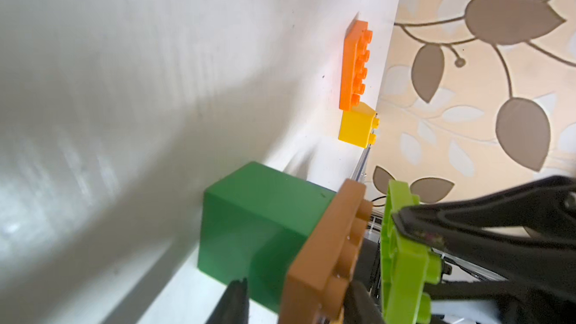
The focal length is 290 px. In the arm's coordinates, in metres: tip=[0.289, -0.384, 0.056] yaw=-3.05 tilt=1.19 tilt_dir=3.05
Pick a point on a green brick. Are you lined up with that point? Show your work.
Green brick: pixel (255, 227)
Where the gripper would land if it went straight down: (268, 283)
Gap right in the image ≈ 0.006 m, after correcting for the viewing angle (in raw pixels, the point is left of the landing spot)
Gap up in the image ≈ 0.019 m
Image right, in the arm's axes = (cos(yaw), sin(yaw)) = (cos(-3.05), sin(-3.05)) = (-0.996, -0.091)
Image up, in the arm's axes = (-sin(yaw), cos(yaw)) = (0.091, -0.996)
Move = gap right * image right + gap up * image up = 0.006 * (-0.996, -0.091) + 0.019 * (0.091, -0.996) = (-0.004, -0.019) m
Target = tip + move = (0.289, -0.384) + (-0.004, -0.019) = (0.285, -0.403) m
Length of the move = sqrt((-0.004)^2 + (-0.019)^2) = 0.019 m
Lined up (within 0.02 m)? 0.019 < 0.02, so yes
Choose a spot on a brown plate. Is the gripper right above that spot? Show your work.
Brown plate: pixel (313, 278)
Where the gripper would land if it went straight down: (268, 283)
Gap right in the image ≈ -0.006 m, after correcting for the viewing angle (in raw pixels, the point is right of the landing spot)
Gap up in the image ≈ 0.028 m
Image right, in the arm's axes = (cos(yaw), sin(yaw)) = (cos(-3.05), sin(-3.05)) = (-0.996, -0.091)
Image up, in the arm's axes = (-sin(yaw), cos(yaw)) = (0.091, -0.996)
Move = gap right * image right + gap up * image up = -0.006 * (-0.996, -0.091) + 0.028 * (0.091, -0.996) = (0.009, -0.027) m
Target = tip + move = (0.289, -0.384) + (0.009, -0.027) = (0.298, -0.411) m
Length of the move = sqrt(0.009^2 + (-0.027)^2) = 0.028 m
Lined up (within 0.02 m)? 0.028 >= 0.02, so no
